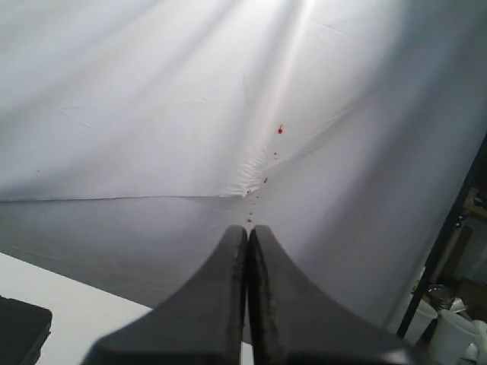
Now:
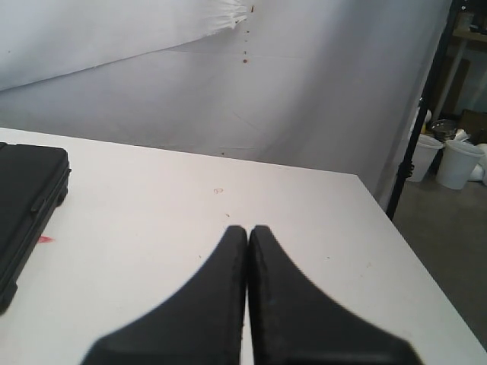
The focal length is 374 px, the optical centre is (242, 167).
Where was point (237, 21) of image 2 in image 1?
[248, 191]
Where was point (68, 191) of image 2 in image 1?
[40, 355]
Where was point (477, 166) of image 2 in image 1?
[472, 345]
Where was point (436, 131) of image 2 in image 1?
[432, 297]
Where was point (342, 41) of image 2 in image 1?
[341, 223]
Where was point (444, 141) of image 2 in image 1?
[439, 311]
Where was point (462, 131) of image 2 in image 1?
[459, 300]
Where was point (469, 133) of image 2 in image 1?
[466, 304]
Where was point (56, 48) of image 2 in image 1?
[82, 176]
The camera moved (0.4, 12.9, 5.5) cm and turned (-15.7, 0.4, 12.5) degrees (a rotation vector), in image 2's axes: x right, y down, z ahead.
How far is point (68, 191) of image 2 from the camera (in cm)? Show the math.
Match in image 1: (40, 355)
Lens distortion: small
Without the rotation = (40, 355) rotated by (15.7, -0.4, -12.5) degrees = (88, 275)
Disparity in y = 275 - 191 = 84 px
Pixels from centre = 275 - 167 = 108 px
Depth = (focal length * move down - pixels from centre * move ahead) / disparity = (374 * 12.9 - 108 * 5.5) / 84 = (4824.6 - 594) / 84 = 4230.6 / 84 = 50.4 cm
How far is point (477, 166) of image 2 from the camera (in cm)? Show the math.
Match in image 1: (472, 345)
Lens distortion: small
Without the rotation = (472, 345) rotated by (15.7, -0.4, -12.5) degrees = (473, 183)
Disparity in y = 183 - 166 = 17 px
Pixels from centre = 183 - 167 = 16 px
Depth = (focal length * move down - pixels from centre * move ahead) / disparity = (374 * 12.9 - 16 * 5.5) / 17 = (4824.6 - 88) / 17 = 4736.6 / 17 = 278.6 cm
